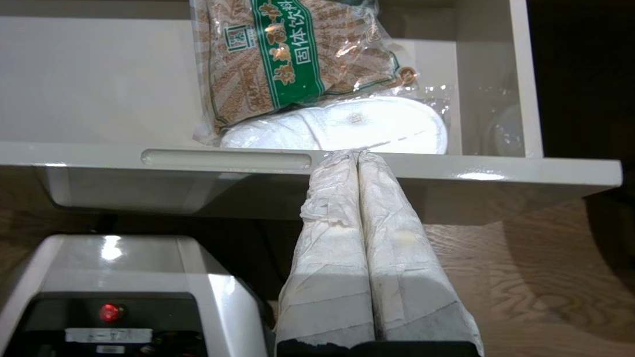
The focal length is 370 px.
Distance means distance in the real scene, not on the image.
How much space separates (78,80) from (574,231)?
1010 mm

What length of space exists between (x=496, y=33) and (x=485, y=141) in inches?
4.47

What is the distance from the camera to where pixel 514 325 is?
0.781m

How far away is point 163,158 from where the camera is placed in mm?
274

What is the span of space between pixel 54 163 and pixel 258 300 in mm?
402

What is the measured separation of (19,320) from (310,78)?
1.898 ft

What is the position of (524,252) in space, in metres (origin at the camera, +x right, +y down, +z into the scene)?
(0.468, 0.168, 0.822)

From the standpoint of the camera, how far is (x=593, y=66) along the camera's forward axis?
37.78 inches

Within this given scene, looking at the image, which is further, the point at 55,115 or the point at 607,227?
the point at 607,227

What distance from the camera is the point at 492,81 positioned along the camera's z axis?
39.9 centimetres

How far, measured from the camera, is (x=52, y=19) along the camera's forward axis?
548 millimetres

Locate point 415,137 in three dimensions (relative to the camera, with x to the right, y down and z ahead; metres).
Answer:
(0.119, -0.049, 0.451)

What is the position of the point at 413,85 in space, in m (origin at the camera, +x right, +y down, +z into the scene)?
(0.131, -0.125, 0.506)

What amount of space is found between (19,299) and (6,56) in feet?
1.211

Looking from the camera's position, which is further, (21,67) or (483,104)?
(21,67)

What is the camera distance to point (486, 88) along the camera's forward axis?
1.351 ft

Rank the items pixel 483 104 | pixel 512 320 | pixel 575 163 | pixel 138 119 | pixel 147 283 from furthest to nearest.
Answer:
pixel 512 320, pixel 147 283, pixel 138 119, pixel 483 104, pixel 575 163

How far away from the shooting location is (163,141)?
1.643ft

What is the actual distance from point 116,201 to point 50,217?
0.676m

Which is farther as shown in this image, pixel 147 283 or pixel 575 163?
pixel 147 283

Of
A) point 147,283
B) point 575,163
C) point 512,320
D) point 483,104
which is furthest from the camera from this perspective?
point 512,320

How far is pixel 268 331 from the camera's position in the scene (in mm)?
592

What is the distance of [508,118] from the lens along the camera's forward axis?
0.358m
